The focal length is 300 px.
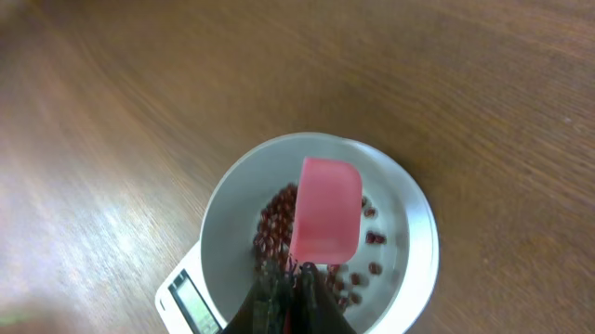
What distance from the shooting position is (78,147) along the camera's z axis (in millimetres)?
397

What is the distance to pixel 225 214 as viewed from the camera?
7.68 inches

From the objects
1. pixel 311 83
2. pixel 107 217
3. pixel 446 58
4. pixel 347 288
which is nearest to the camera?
pixel 347 288

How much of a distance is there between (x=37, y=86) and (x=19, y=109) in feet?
0.152

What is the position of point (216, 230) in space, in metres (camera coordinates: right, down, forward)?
(-0.050, 0.040, 0.190)

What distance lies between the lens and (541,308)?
0.184 m

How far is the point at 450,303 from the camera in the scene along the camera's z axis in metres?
0.200

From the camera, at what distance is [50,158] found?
1.344 ft

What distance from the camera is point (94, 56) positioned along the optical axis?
0.462m

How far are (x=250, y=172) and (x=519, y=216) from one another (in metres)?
0.185

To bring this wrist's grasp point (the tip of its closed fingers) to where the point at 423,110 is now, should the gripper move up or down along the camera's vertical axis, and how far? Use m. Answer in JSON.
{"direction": "up", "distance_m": 0.082}

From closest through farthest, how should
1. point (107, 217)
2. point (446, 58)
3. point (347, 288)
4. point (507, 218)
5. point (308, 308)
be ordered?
point (308, 308) → point (347, 288) → point (507, 218) → point (446, 58) → point (107, 217)

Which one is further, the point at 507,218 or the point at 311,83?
the point at 311,83

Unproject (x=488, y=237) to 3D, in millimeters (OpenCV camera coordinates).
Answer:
(133, 49, 206)

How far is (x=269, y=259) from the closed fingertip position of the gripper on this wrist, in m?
0.113

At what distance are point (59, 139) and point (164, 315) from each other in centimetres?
32.0

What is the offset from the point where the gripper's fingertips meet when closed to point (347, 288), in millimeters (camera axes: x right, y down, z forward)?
(32, 40, 89)

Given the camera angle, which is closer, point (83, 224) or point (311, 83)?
point (311, 83)

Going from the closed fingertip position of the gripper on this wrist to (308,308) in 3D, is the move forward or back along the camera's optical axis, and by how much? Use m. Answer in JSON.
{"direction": "back", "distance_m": 0.030}

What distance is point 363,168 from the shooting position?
179 millimetres

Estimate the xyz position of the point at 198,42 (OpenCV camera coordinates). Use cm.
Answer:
(-12.4, -16.0, 38.5)

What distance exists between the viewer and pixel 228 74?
1.137 ft

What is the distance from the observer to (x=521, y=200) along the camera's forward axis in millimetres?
207

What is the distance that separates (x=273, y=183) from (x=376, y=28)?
19.7 centimetres

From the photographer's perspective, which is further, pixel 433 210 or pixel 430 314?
pixel 433 210

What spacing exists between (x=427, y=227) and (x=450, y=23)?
19.8 cm

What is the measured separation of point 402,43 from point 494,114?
10.6 cm
